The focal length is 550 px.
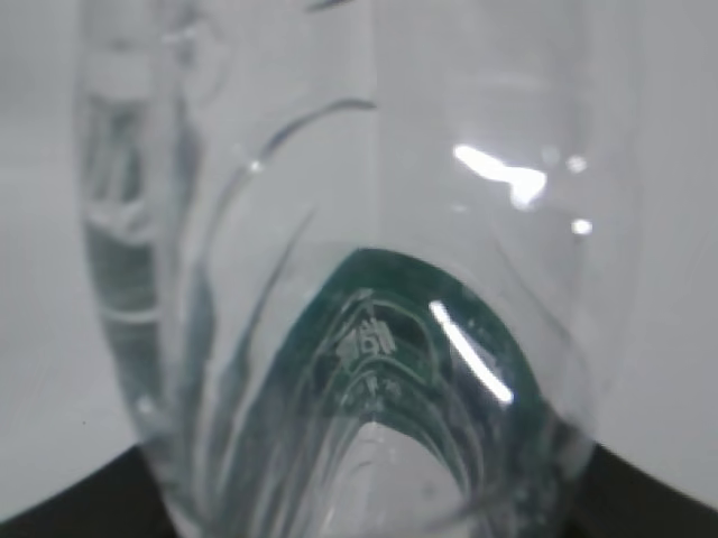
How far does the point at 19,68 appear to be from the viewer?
189 mm

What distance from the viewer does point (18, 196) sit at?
0.195m

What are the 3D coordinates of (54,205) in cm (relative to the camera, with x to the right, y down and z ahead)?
(-11.8, -1.6, 21.3)

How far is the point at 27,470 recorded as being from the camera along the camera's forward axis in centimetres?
21.5

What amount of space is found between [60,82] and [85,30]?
2.8 cm

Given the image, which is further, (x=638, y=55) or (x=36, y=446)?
(x=638, y=55)

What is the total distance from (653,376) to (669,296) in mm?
52

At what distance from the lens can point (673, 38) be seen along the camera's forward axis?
1.217ft

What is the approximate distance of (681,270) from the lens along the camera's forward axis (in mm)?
356

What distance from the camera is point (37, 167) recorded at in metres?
0.202

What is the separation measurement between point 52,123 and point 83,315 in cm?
8.2

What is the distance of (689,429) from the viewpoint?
1.157 ft

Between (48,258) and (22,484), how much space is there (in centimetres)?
8.8

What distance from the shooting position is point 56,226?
0.705 ft

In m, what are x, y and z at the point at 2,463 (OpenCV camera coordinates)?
(-0.131, 0.079, 0.202)

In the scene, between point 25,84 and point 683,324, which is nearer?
point 25,84
